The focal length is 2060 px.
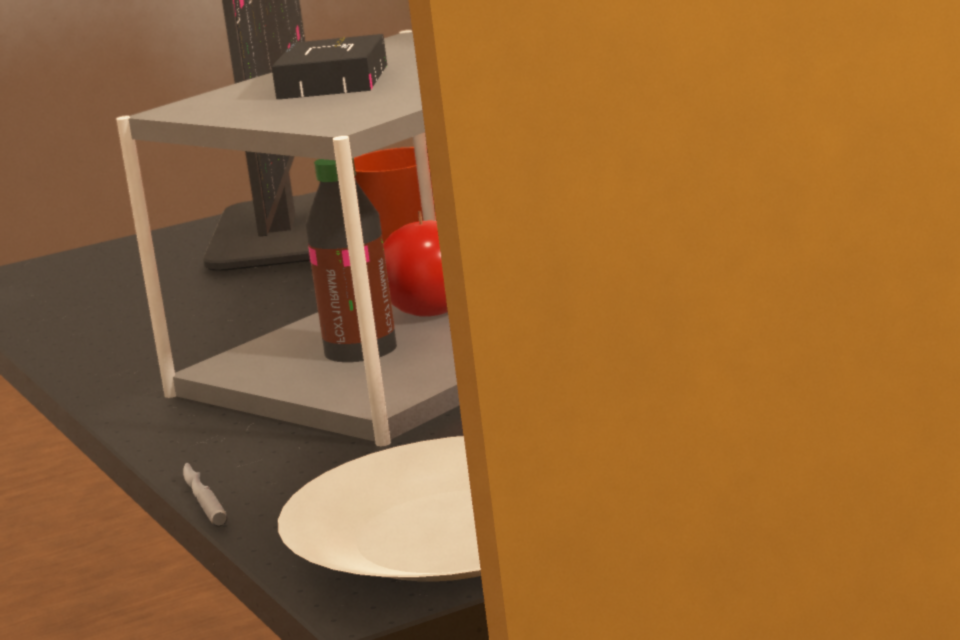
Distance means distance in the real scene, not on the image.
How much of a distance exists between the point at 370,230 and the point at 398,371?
108 mm

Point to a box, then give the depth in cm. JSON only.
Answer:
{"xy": [329, 66], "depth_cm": 151.4}

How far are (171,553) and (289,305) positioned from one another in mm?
1559

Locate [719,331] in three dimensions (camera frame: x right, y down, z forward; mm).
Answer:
(106, 5, 913)

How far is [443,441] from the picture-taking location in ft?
4.500

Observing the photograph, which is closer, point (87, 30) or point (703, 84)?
point (703, 84)

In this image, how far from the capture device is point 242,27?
5.638 ft

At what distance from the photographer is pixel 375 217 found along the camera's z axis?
1.555 metres

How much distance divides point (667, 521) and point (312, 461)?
21.42 inches

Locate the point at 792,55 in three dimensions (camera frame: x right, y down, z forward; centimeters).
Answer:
(13.6, -11.5, 89.7)

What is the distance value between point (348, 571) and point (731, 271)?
1.239 ft

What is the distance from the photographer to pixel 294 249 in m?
1.920

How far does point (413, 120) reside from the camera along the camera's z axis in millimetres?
1429

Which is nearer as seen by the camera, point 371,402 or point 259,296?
point 371,402

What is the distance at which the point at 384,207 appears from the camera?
179.5 centimetres

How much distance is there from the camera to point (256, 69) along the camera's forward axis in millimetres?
1780

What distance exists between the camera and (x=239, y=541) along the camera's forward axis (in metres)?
1.311

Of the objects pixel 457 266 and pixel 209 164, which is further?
pixel 209 164
